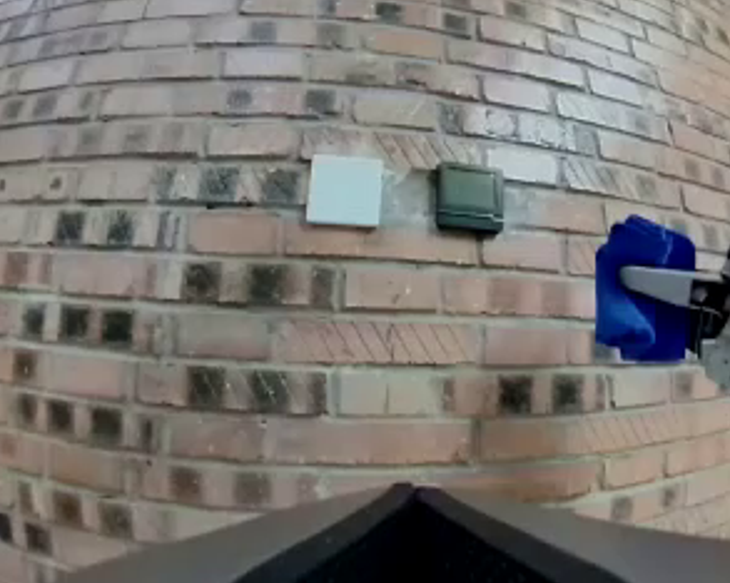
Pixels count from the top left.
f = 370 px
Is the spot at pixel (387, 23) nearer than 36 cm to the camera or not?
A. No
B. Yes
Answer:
A.
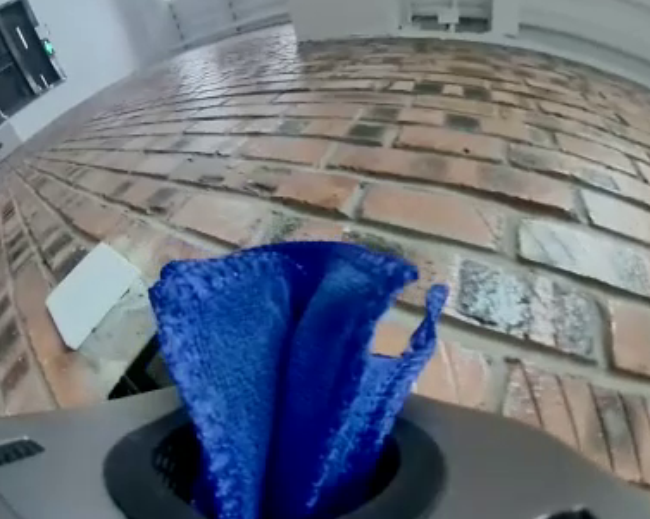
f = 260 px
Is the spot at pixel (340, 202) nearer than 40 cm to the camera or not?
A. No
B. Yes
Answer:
B.
